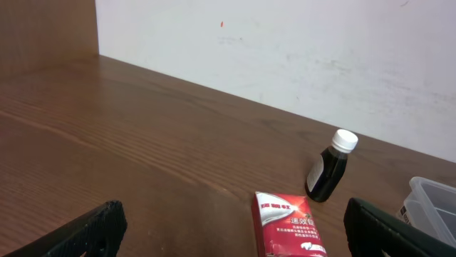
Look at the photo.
The white cap at (344,139) vs the dark bottle: smaller in real life is the white cap.
The direction the white cap at (344,139) must move sideways to be horizontally centred in the image is left.
Toward the white cap at (344,139), the small red carton at (286,228) must move in the image in this vertical direction: up.
Vertical direction in the photo, the dark bottle to the small red carton at (286,228): down.
Horizontal centring requires the dark bottle to move toward the left.
